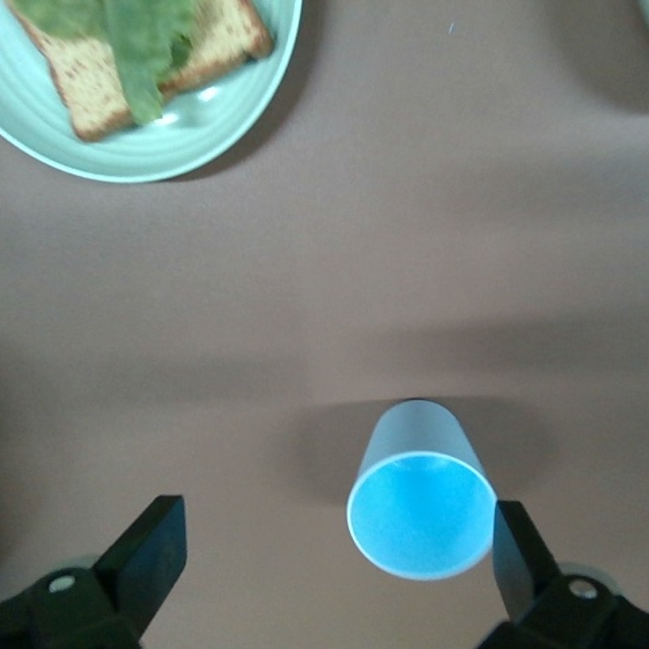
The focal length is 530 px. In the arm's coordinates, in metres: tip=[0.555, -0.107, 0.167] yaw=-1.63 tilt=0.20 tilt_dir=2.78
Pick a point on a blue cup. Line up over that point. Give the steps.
Blue cup: at (421, 500)
Spot straight below the gripper: (372, 354)
Offset right in the picture ≈ 0.030 m
Offset up in the picture ≈ -0.086 m
Picture right, in the arm's axes = (cos(yaw), sin(yaw)) = (cos(-1.63), sin(-1.63)) = (-0.059, -0.998)
Picture up, in the arm's axes = (-sin(yaw), cos(yaw)) = (0.998, -0.059)
Move = offset right × picture right + offset up × picture up = 0.030 × (-0.059, -0.998) + (-0.086) × (0.998, -0.059) = (-0.088, -0.025) m
Target = tip + move = (0.555, -0.107) + (-0.088, -0.025) = (0.467, -0.132) m
Length of the move = √((-0.088)² + (-0.025)²) = 0.091 m
Already lined up (within 0.02 m)? 0.091 ≥ 0.02, so no
